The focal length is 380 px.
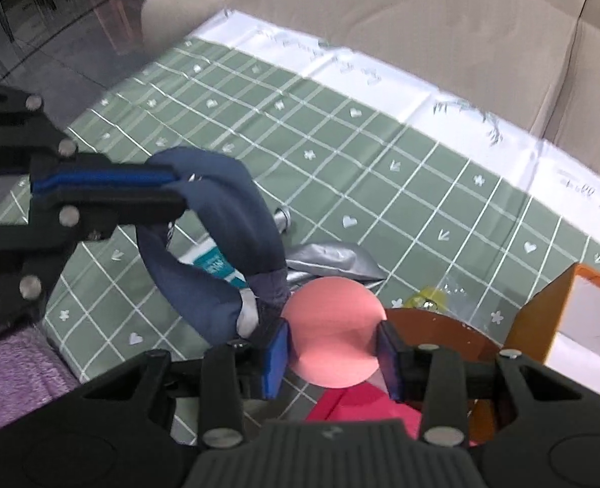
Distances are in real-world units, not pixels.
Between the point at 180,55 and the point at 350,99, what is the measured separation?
1.090 ft

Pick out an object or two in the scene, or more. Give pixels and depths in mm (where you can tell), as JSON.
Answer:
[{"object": "green checked tablecloth", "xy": [506, 127], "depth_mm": 463}, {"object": "teal packet", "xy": [218, 265]}]

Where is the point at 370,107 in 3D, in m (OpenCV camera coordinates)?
(0.093, -0.184, 0.482)

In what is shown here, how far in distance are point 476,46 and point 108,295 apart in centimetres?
67.7

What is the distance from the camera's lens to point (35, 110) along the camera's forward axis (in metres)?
0.104

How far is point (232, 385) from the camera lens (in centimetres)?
7.6

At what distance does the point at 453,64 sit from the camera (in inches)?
20.68

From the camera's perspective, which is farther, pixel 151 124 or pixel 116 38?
pixel 116 38

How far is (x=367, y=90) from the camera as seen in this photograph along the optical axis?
50.1 centimetres

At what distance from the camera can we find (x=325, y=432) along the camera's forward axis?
0.057 metres

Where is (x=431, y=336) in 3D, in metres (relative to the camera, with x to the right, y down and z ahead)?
(0.119, 0.085, 0.323)

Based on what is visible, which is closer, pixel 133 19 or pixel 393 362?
pixel 393 362

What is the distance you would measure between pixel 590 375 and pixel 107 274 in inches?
21.21

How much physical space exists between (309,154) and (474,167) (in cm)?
20.5

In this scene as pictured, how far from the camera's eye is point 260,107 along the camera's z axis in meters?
0.498

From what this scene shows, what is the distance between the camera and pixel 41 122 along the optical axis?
0.104 metres

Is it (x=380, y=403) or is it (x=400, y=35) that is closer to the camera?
(x=380, y=403)

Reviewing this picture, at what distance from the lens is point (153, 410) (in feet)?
0.222
